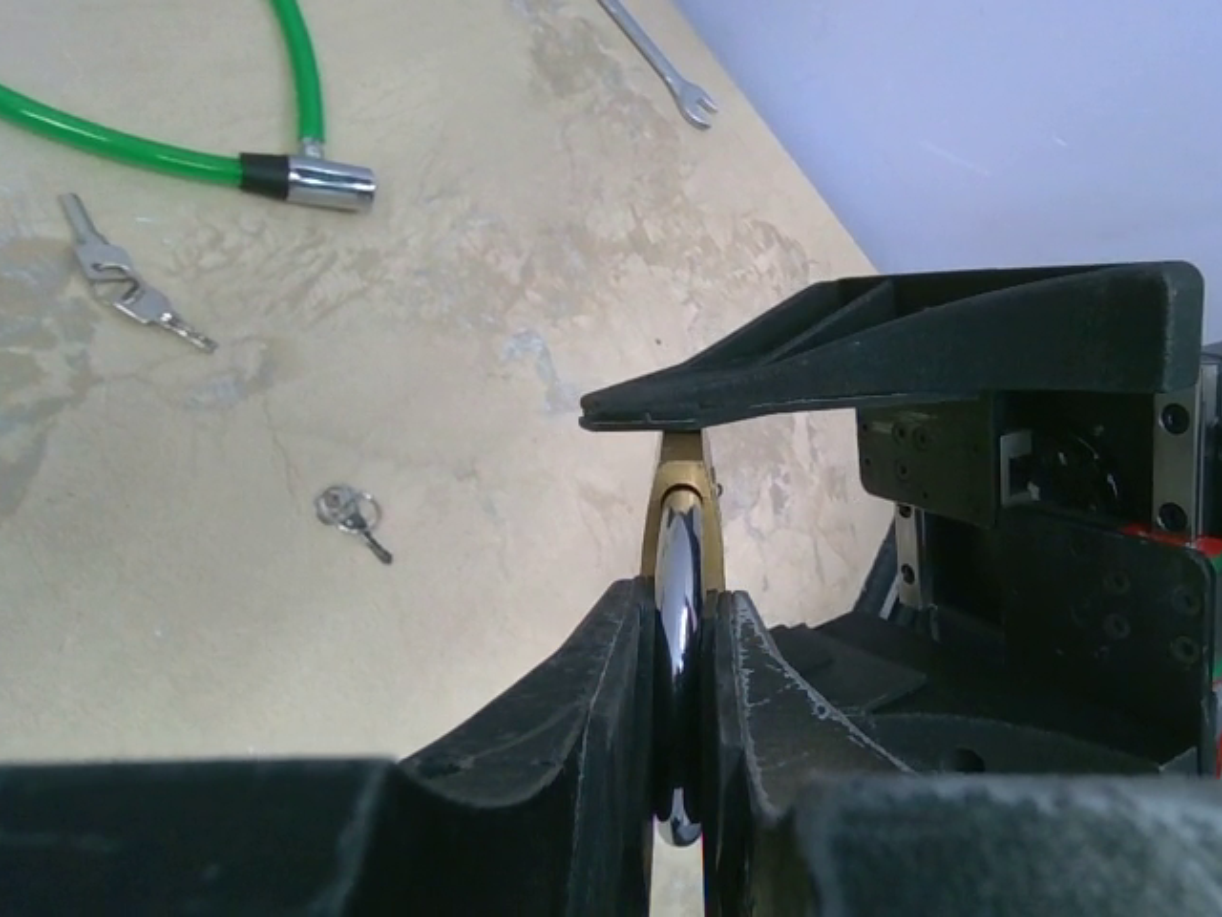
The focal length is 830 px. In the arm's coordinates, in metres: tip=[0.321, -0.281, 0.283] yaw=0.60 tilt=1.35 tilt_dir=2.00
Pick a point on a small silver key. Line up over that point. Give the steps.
Small silver key: at (348, 507)
Going straight down, the gripper lands at: (685, 598)
Error right in the image ≈ -0.005 m
Error up in the image ≈ 0.104 m
Image right, in the arm's axes = (cos(yaw), sin(yaw)) = (cos(0.60), sin(0.60)) = (0.825, 0.565)
Image up, in the arm's axes = (-sin(yaw), cos(yaw)) = (-0.565, 0.825)
Move = error right × image right + error up × image up = -0.005 × (0.825, 0.565) + 0.104 × (-0.565, 0.825) = (-0.063, 0.083) m
Goal = tip + move = (0.321, -0.281) + (-0.063, 0.083) = (0.258, -0.198) m
Length of the move = √((-0.063)² + 0.083²) = 0.104 m
Lined up before the move (within 0.02 m)? 0.104 ≥ 0.02, so no
